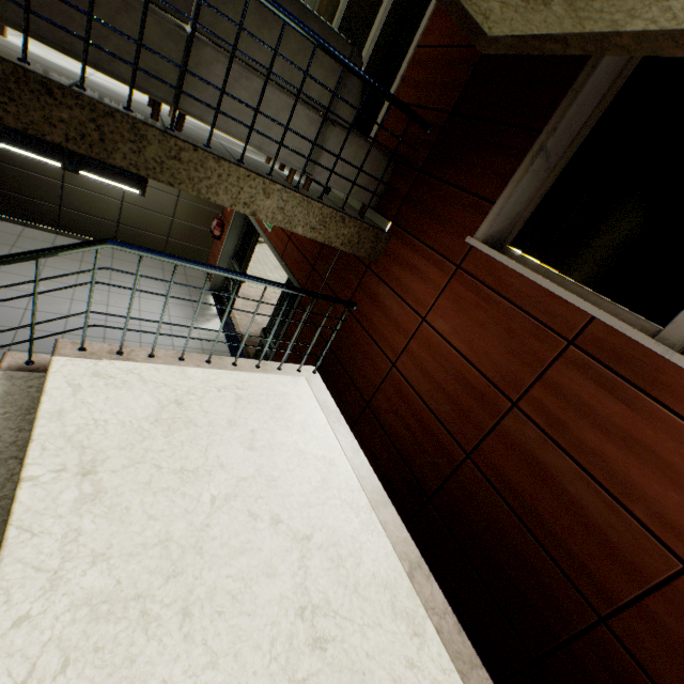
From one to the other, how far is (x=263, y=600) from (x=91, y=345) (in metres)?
2.32

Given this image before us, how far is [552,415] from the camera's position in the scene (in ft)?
6.61

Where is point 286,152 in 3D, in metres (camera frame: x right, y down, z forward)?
(-0.46, -1.57, 2.83)

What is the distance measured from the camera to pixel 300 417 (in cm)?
326

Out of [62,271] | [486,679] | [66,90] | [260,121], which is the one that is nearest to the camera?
[66,90]

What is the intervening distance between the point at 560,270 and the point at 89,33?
125 inches

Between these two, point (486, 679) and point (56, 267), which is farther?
point (56, 267)

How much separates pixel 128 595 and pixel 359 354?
2463mm

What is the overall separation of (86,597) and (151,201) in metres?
7.99

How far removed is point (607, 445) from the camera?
1788 mm

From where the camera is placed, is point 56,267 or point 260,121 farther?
point 56,267

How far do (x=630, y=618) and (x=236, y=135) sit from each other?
12.3 ft

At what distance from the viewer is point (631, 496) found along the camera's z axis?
1.69 m

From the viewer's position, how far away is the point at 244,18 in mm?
2184

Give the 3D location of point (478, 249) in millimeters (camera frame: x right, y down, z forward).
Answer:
(1019, -692, 2559)

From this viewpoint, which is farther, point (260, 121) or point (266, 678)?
point (260, 121)

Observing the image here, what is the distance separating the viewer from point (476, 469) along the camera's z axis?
234 centimetres

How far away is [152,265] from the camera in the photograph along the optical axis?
7.98 meters

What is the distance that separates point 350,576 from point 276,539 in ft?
1.76

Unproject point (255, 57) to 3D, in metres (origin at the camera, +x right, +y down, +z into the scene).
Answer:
(-0.60, -2.00, 2.40)

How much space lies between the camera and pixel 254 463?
8.49ft

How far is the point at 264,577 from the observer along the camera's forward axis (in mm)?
1971

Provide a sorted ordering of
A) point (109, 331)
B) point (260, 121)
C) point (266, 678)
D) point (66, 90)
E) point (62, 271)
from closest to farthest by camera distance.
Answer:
point (266, 678) → point (66, 90) → point (260, 121) → point (109, 331) → point (62, 271)
